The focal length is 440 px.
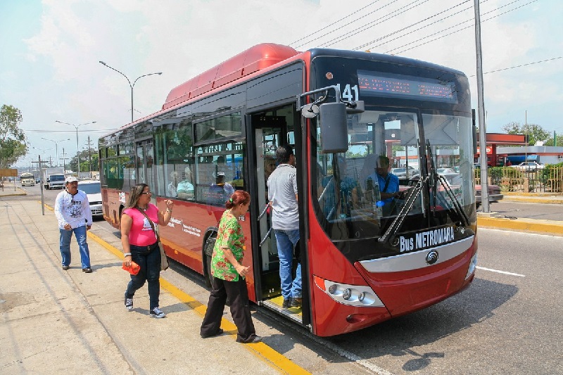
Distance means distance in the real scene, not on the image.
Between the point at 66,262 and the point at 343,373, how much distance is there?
6320 mm

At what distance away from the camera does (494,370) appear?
387 cm

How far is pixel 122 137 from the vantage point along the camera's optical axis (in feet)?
34.2

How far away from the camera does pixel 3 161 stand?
6431cm

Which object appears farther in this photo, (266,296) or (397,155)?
(266,296)

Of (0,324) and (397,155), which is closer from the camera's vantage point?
(397,155)

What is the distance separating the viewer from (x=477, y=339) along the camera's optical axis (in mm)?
4559

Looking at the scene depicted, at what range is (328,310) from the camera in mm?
4062

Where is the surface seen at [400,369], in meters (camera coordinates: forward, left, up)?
(4.02, -1.08, -1.64)

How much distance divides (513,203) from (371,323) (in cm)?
1786

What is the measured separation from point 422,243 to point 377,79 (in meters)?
1.65

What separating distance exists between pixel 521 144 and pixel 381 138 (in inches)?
2221

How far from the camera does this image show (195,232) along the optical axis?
22.4 ft

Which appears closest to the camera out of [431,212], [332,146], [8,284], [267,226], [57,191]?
[332,146]

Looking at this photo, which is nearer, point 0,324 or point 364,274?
point 364,274

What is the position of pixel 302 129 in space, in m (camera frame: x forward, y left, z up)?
(4.16, -0.20, 0.54)

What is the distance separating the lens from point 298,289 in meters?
4.79

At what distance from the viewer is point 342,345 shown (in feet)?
15.1

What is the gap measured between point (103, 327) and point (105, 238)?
8.03 metres

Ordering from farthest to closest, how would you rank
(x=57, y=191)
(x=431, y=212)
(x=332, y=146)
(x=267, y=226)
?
(x=57, y=191) > (x=267, y=226) > (x=431, y=212) > (x=332, y=146)

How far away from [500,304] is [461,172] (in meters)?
1.97

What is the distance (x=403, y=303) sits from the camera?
4242 mm

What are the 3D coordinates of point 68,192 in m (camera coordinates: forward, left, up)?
(8.17, 3.92, -0.09)
